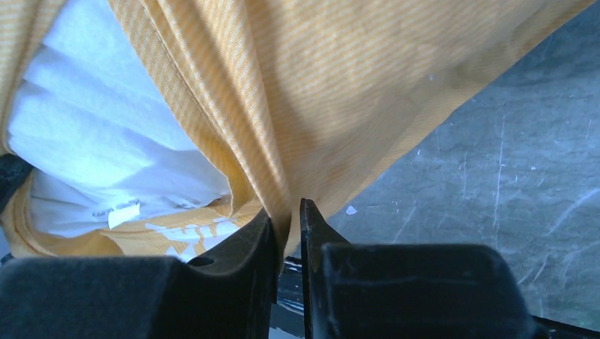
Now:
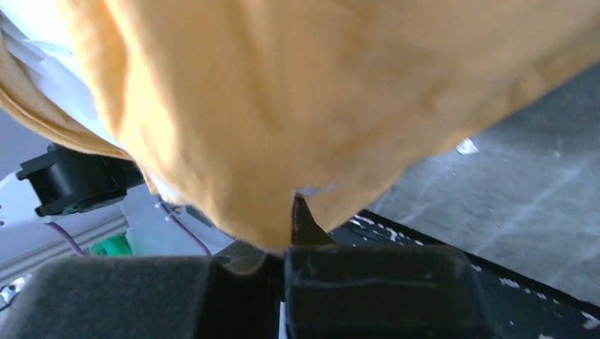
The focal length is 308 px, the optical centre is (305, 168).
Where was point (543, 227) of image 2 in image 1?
hidden
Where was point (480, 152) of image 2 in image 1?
[359, 213]
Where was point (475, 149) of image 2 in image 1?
[355, 211]
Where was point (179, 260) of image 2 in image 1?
on the gripper
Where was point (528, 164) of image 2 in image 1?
[386, 217]
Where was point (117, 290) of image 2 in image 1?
on the gripper
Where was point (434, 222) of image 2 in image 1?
hidden
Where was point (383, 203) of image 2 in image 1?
hidden
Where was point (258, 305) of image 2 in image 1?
on the gripper
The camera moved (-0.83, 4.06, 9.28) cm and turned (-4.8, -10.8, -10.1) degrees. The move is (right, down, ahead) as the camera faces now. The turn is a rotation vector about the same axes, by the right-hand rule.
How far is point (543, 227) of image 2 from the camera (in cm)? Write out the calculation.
In image 1: hidden, so can't triangulate
Estimated depth ≈ 17.5 cm
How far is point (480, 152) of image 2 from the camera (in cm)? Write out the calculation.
In image 1: (359, 213)
Lens distortion: small
With the camera's turn undone = (359, 213) rotated by (4.8, 10.8, 10.1) degrees = (413, 203)
Parallax in x = 413 − 480 = -67 px
Pixels from centre = 413 − 305 = 108 px
Depth = (focal length × move right − pixels from centre × move ahead) / parallax = (308 × (-0.83) − 108 × 9.28) / (-67) = (-255.64 − 1002.24) / (-67) = -1257.88 / (-67) = 18.8 cm
